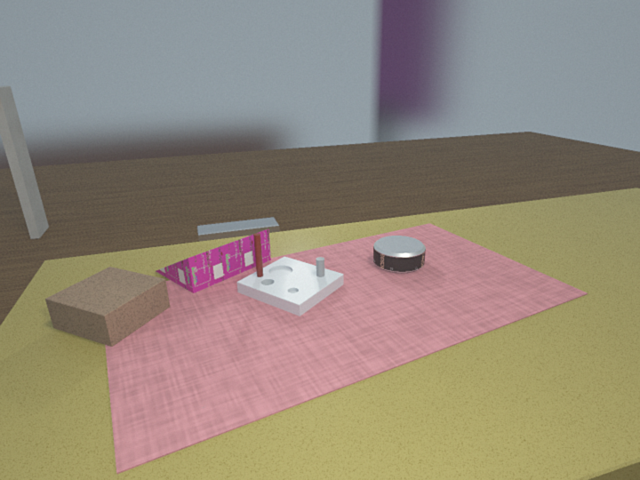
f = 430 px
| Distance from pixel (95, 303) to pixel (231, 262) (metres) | 0.208 |
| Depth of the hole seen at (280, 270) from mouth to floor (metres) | 0.004 |
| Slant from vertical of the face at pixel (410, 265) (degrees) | 0 |
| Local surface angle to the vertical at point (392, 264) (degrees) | 0 |
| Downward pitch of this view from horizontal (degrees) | 22 |
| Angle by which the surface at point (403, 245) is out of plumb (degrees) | 90 |
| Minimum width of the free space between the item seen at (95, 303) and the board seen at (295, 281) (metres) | 0.097 |
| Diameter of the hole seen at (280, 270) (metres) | 0.037 |
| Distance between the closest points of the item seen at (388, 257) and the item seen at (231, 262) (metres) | 0.175 |
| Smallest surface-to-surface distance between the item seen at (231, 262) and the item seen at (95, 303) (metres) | 0.044 |
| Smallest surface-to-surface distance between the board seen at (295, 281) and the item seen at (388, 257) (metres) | 0.077 |
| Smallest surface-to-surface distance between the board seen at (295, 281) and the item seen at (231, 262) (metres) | 0.035 |
